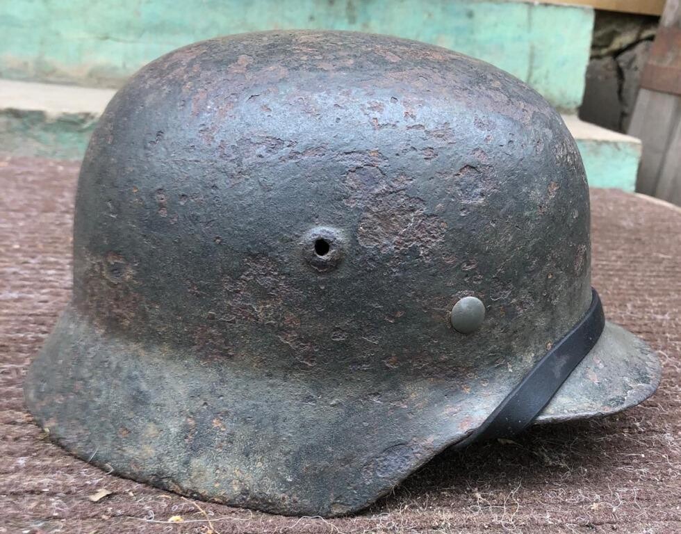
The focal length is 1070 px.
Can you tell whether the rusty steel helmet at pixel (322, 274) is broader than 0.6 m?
No
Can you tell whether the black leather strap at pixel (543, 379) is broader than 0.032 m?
No
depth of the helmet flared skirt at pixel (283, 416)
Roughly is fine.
Approximately 0.47 m
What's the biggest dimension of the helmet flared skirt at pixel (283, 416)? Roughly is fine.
Approximately 0.28 m
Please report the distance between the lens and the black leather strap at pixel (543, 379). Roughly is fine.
Approximately 0.48 m
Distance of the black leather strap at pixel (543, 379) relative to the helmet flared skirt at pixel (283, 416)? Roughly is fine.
Approximately 0.12 m
